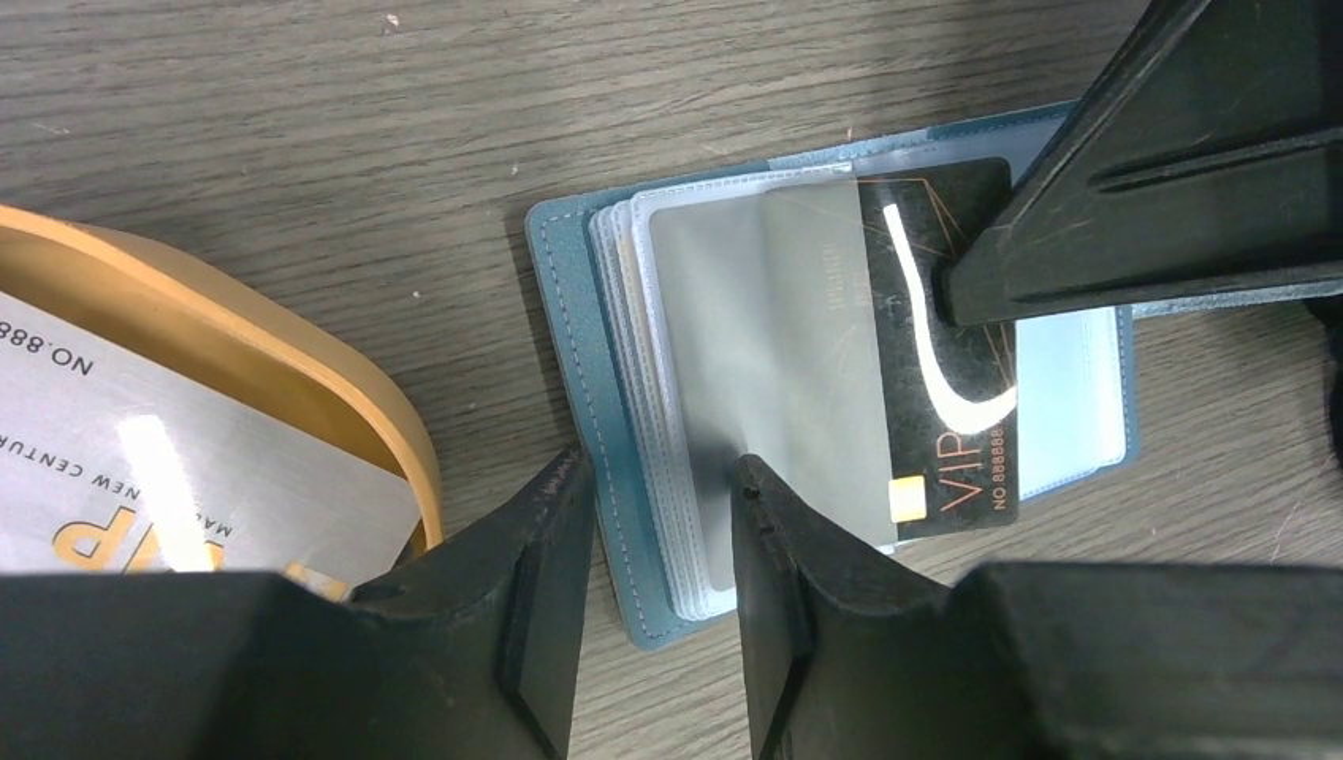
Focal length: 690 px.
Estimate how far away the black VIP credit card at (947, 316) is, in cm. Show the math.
Real span ≈ 8.5 cm
Endpoints: (933, 168), (968, 529)
Span in the image = sqrt((968 - 933)^2 + (529 - 168)^2) = 363 px
Depth = focal length * real span / span in the image = 690 * 8.5 / 363 = 16.2 cm
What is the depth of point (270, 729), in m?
0.04
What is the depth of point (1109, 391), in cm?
18.5
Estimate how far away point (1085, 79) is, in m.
0.18
